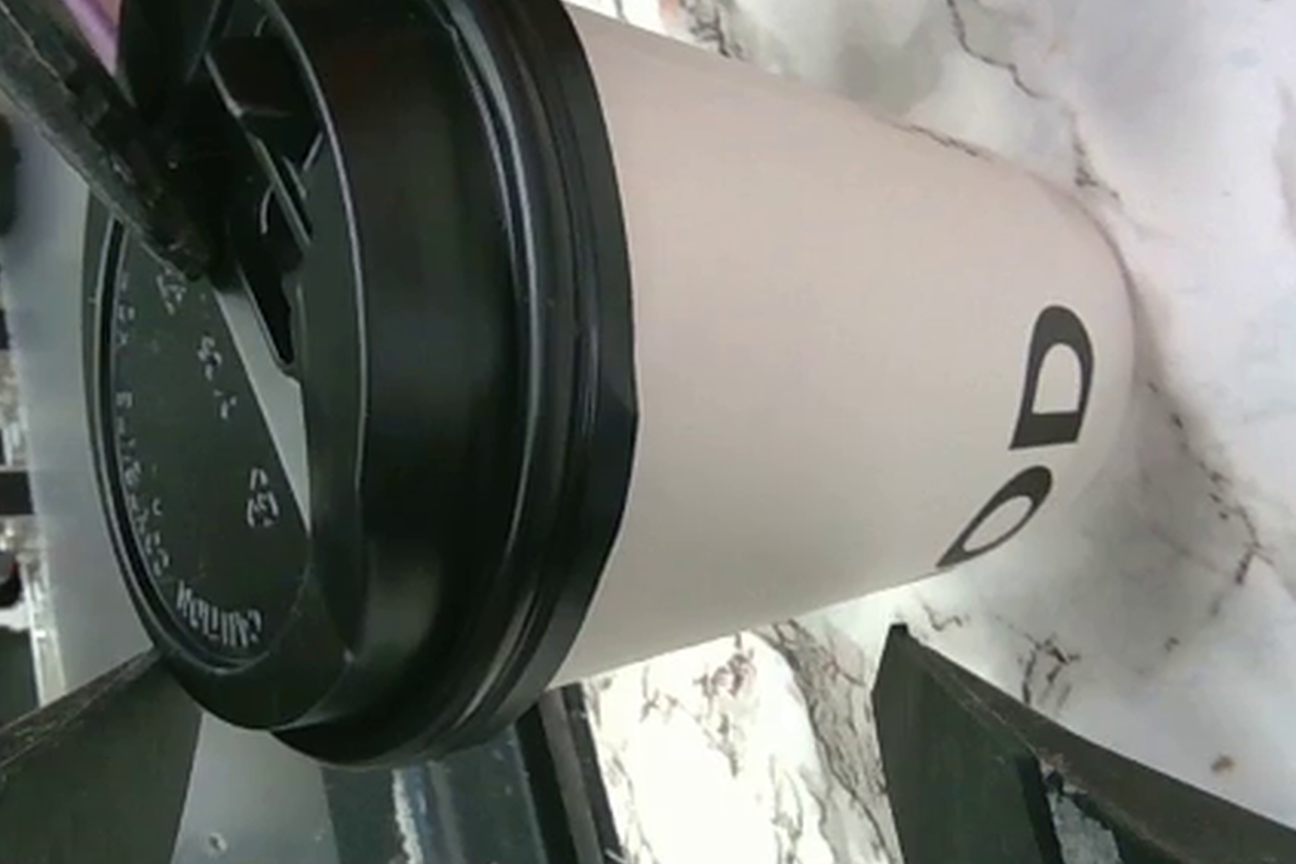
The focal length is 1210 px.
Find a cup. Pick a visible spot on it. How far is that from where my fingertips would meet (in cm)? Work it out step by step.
Where the fingertips would meet: at (532, 680), depth: about 14.9 cm
Cup: at (595, 347), depth: about 9.9 cm
Forward = object depth - fingertip depth = 9.9 - 14.9 = -5.0 cm
Right of the fingertips: about 0.7 cm
Down from the fingertips: about -3.4 cm
Distance = sqrt(forward^2 + right^2 + down^2) = sqrt((-5.0)^2 + 0.7^2 + (-3.4)^2) = 6.1 cm
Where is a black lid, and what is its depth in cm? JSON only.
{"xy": [366, 436], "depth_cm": 9.5}
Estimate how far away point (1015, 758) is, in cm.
10.4
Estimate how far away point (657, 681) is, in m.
0.264
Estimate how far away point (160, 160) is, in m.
0.116
